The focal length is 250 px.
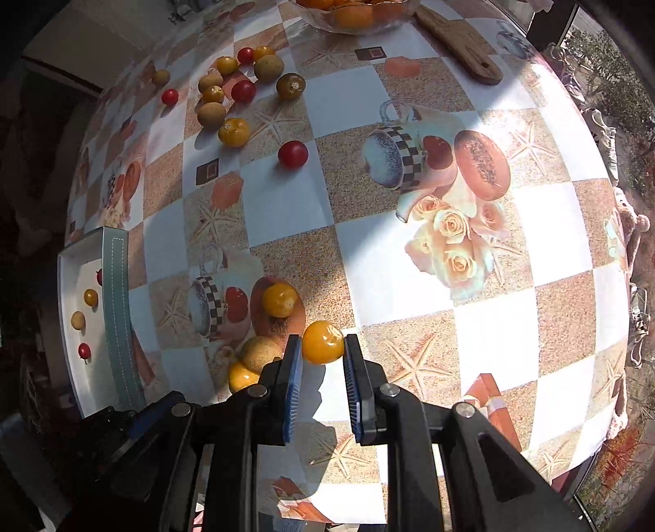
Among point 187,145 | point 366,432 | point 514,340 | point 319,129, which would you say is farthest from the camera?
point 187,145

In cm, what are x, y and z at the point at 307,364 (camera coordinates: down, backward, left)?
(5.7, -16.3, 0.9)

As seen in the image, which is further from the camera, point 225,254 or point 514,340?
point 225,254

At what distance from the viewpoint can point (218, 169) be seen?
7.19 inches

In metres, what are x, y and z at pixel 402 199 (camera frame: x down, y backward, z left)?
(-0.050, -0.146, -0.051)

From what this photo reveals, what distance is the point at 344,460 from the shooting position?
0.510ft

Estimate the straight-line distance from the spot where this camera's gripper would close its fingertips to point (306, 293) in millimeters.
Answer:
45

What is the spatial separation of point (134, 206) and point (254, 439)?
276 millimetres

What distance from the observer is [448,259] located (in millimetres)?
139

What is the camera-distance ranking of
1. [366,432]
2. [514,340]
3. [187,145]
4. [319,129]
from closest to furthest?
1. [366,432]
2. [514,340]
3. [319,129]
4. [187,145]

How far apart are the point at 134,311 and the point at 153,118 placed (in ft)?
0.778

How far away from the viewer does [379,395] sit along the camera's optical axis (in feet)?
0.244

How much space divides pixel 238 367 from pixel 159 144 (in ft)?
0.808

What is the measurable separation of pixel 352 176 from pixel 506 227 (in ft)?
0.353

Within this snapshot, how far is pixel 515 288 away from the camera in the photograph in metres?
0.126

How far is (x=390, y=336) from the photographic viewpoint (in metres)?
0.149

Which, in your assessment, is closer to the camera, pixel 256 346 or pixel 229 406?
pixel 229 406

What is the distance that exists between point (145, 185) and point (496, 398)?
36.8cm

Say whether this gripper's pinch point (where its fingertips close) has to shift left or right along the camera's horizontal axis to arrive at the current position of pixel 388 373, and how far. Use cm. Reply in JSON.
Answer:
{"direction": "right", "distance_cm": 4.2}

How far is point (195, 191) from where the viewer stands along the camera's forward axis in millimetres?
189

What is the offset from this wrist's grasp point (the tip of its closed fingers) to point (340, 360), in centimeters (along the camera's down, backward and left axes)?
(1.6, -2.8, -1.1)

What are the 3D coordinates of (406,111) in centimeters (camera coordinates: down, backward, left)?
(-12.0, -14.3, -6.1)

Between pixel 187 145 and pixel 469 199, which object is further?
pixel 187 145

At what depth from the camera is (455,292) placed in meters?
0.138

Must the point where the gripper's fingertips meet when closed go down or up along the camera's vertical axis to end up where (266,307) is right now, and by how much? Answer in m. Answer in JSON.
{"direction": "up", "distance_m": 0.019}

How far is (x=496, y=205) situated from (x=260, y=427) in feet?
0.569

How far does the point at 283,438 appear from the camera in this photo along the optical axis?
2.53 inches
